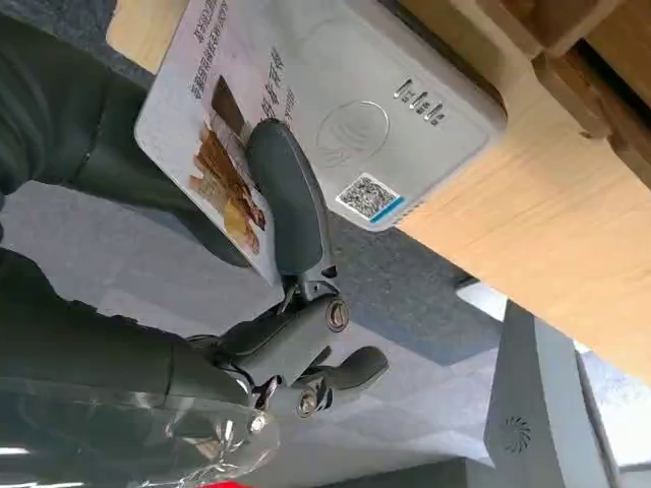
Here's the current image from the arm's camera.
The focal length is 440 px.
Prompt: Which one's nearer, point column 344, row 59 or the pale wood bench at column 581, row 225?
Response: point column 344, row 59

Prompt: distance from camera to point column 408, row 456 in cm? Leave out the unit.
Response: 291.0

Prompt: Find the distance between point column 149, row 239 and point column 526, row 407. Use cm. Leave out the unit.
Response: 118.9

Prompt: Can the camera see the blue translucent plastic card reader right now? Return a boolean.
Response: false

